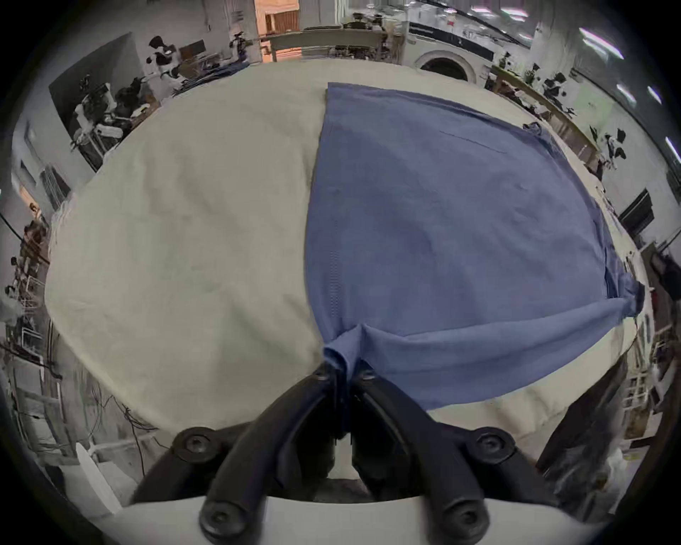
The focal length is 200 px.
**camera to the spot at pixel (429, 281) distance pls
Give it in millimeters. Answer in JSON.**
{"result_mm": 166}

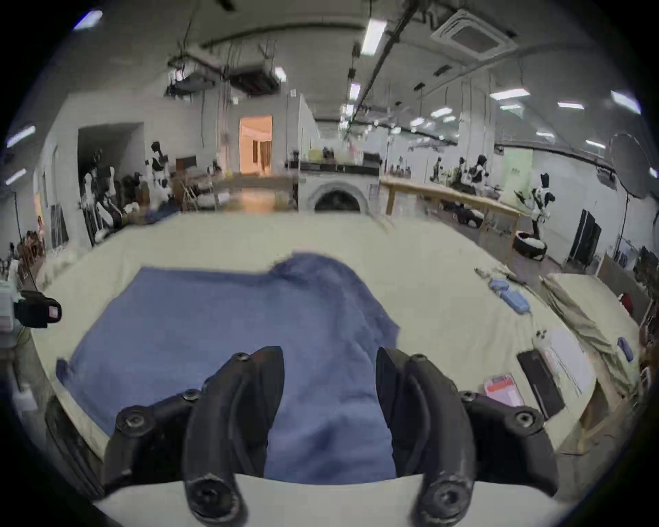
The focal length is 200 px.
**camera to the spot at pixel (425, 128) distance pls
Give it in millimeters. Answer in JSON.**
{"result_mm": 6013}

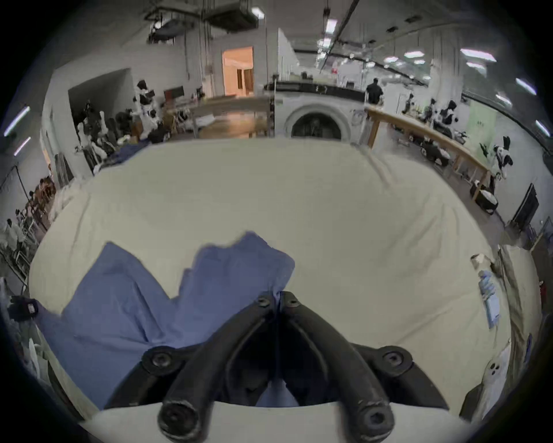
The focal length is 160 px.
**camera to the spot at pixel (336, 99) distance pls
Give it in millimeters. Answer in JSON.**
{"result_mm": 787}

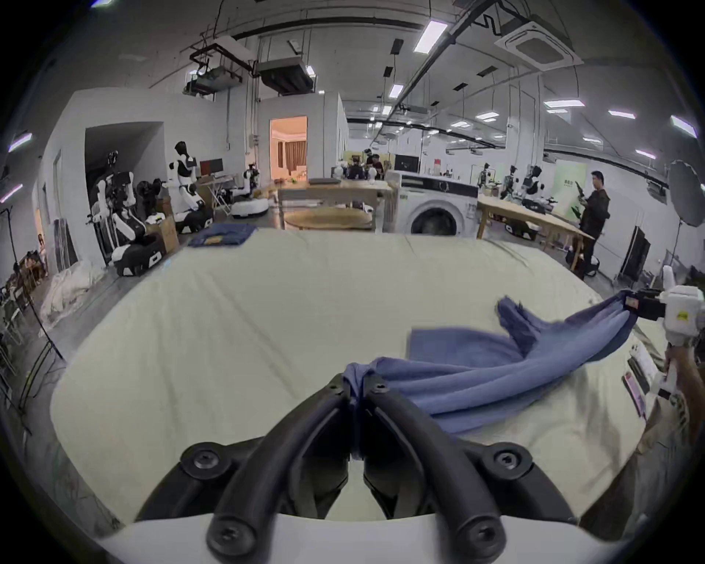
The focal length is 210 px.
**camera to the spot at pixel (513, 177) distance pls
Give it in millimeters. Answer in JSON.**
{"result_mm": 3737}

